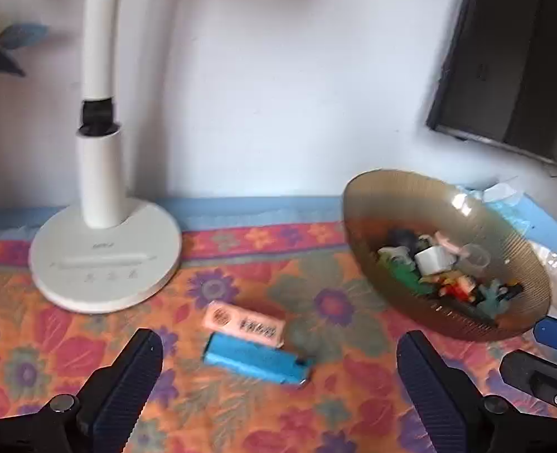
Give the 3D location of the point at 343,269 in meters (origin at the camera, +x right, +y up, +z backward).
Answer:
(0.070, -0.046, -0.362)

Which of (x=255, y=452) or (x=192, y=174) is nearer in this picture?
(x=255, y=452)

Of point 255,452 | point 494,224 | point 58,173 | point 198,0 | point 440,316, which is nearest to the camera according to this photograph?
point 255,452

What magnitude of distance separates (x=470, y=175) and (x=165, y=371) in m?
0.619

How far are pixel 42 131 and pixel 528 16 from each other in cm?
61.2

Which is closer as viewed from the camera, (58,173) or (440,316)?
(440,316)

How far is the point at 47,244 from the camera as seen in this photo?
0.924 feet

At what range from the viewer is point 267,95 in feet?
1.271

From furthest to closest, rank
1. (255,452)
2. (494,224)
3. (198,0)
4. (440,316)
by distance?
(494,224)
(198,0)
(440,316)
(255,452)

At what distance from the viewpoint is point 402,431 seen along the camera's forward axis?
8.57 inches

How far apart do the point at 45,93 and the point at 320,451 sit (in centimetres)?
42.2

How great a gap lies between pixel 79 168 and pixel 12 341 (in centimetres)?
16.8

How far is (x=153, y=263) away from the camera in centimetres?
29.8

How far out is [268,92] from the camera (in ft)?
1.267

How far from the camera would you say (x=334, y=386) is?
246mm

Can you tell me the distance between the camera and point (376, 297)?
337 millimetres

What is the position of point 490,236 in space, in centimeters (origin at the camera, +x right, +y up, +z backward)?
(29.2, -1.1, -40.6)

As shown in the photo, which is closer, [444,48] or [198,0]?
[198,0]

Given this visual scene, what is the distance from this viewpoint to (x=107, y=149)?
0.274 meters

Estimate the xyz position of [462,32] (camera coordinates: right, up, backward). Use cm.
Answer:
(20.5, 22.0, -29.9)

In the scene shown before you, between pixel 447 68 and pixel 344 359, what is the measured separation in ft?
1.082

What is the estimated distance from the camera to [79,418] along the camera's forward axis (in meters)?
0.061

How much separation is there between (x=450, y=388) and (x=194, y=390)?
197mm
